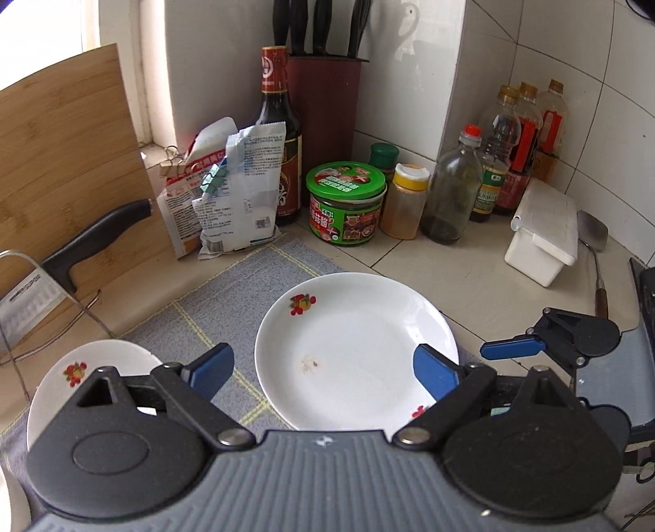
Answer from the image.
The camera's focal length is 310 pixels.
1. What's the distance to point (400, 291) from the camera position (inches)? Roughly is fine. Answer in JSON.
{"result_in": 12}
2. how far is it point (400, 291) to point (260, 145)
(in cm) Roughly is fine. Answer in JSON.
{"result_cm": 22}
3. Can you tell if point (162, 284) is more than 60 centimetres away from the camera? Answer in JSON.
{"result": false}
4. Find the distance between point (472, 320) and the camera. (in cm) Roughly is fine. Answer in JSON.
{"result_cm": 32}
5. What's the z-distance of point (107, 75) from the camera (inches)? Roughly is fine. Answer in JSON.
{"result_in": 8}
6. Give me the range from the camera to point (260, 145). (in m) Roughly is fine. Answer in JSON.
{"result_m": 0.32}
